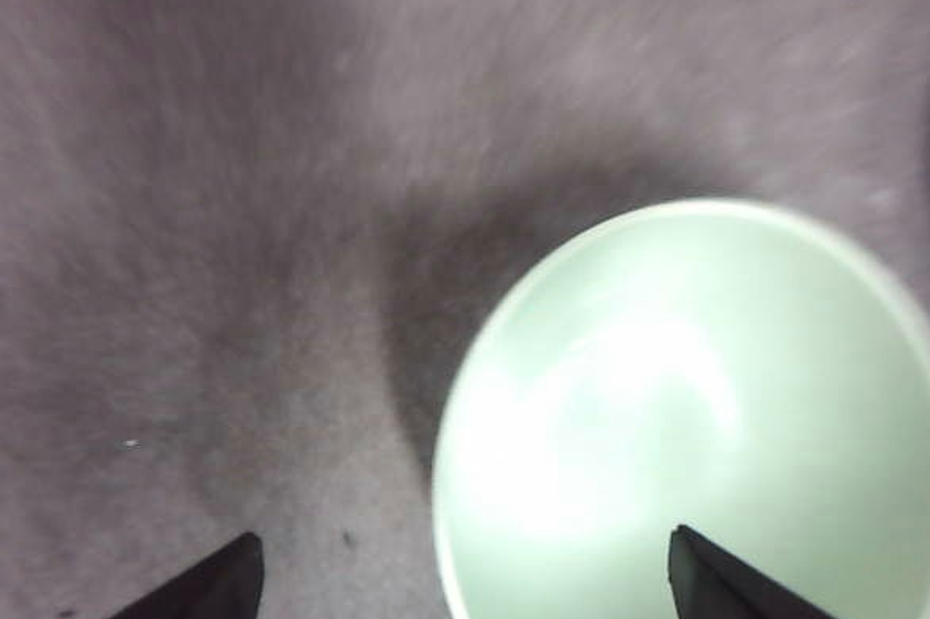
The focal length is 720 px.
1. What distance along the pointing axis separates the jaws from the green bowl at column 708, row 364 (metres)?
Something like 0.093 metres.
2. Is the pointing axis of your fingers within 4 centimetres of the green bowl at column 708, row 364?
No.
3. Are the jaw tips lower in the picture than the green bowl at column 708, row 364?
Yes.
